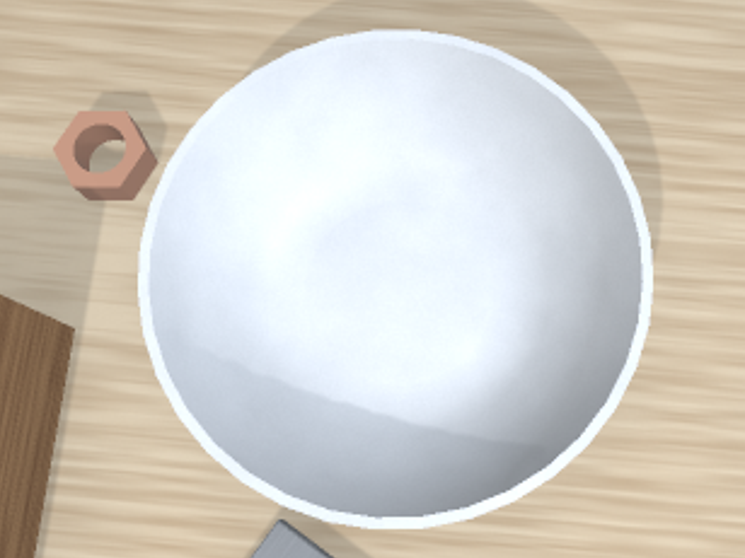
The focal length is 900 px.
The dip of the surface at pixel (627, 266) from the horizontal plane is 64°.
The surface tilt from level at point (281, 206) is 37°.
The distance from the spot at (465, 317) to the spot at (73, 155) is 0.13 metres.
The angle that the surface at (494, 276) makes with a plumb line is 88°.
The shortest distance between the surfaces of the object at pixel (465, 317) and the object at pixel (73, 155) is 0.03 metres.
